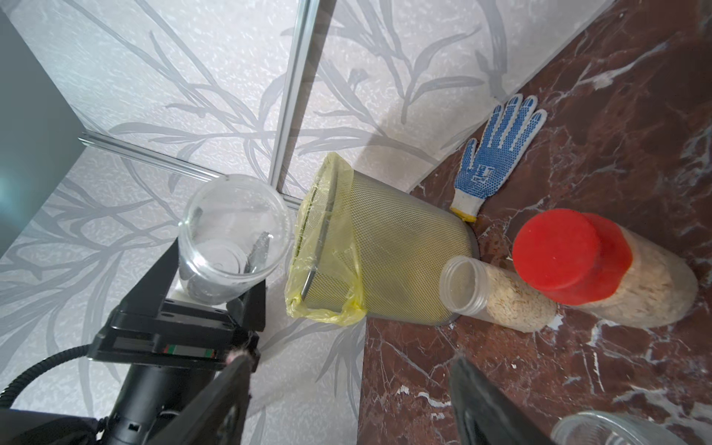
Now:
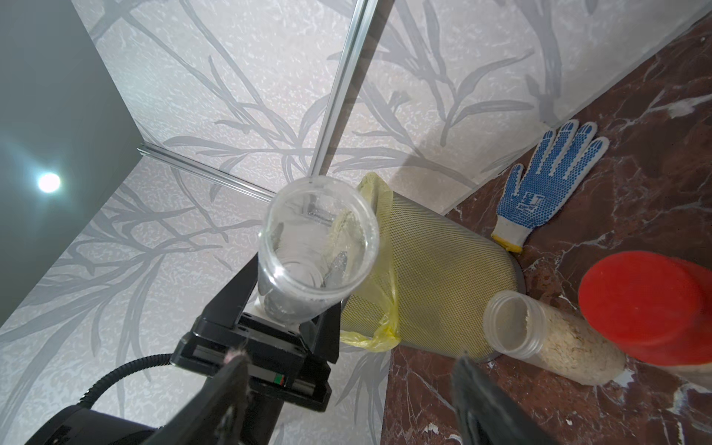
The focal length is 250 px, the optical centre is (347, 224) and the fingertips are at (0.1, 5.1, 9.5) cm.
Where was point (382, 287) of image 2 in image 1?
[346, 263]
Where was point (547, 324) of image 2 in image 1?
[491, 282]
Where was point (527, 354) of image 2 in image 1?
[475, 310]
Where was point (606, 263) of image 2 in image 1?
[533, 222]
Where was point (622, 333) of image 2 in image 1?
[543, 281]
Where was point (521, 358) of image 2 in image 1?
[471, 314]
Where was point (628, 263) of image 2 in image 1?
[549, 220]
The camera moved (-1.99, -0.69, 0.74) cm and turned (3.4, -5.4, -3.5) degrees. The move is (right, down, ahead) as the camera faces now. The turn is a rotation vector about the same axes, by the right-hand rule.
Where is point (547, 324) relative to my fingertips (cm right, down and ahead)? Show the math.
In image 1: (491, 282)
Lens distortion: small
Without the rotation = (491, 282) rotated by (-3.4, 5.4, 3.5) degrees = (523, 312)
Disparity in x = 523 - 547 = -24 px
Pixels from centre = 523 - 347 = 176 px
Depth = (focal length * move right - pixels from centre * move ahead) / disparity = (250 * (-1.99) - 176 * 0.74) / (-24) = (-497.5 - 130.24) / (-24) = -627.74 / (-24) = 26.2 cm
Right of the camera ≈ 21.0 cm
Down from the camera ≈ 9.8 cm
From the fingertips = (right, down, depth) - fingertips = (21.0, 9.8, 26.2) - (0.1, 5.1, 9.5) = (20.9, 4.7, 16.7) cm
Between the fingers? no
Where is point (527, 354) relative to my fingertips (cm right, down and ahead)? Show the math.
In image 1: (475, 310)
Lens distortion: small
Without the rotation = (475, 310) rotated by (-3.4, 5.4, 3.5) degrees = (503, 341)
Disparity in x = 503 - 527 = -24 px
Pixels from centre = 503 - 347 = 156 px
Depth = (focal length * move right - pixels from centre * move ahead) / disparity = (250 * (-1.99) - 156 * 0.74) / (-24) = (-497.5 - 115.44) / (-24) = -612.94 / (-24) = 25.5 cm
Right of the camera ≈ 18.4 cm
Down from the camera ≈ 12.4 cm
From the fingertips = (right, down, depth) - fingertips = (18.4, 12.4, 25.5) - (0.1, 5.1, 9.5) = (18.3, 7.3, 16.0) cm
Between the fingers? no
